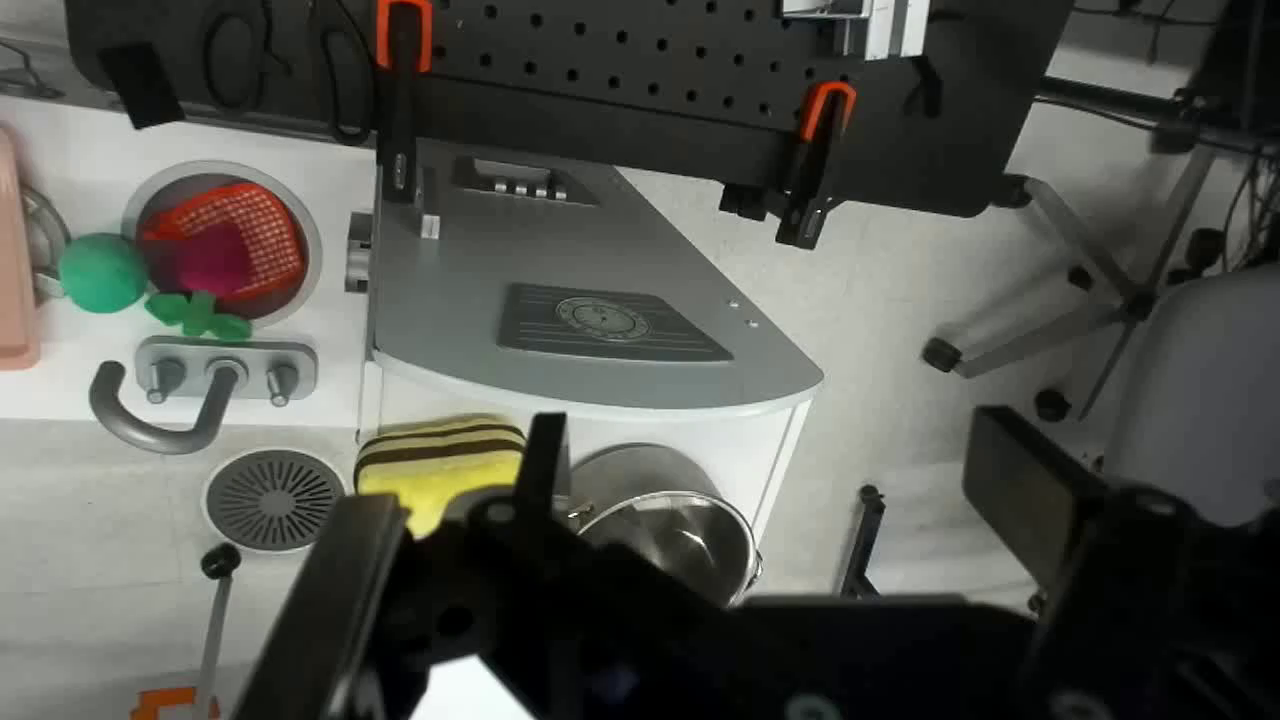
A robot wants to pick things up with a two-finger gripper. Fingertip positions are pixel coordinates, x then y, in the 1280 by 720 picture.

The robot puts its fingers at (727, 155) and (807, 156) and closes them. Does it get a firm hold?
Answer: No

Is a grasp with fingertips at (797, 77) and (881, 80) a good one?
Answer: No

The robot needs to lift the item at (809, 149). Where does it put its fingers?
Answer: [[762, 172], [855, 148]]

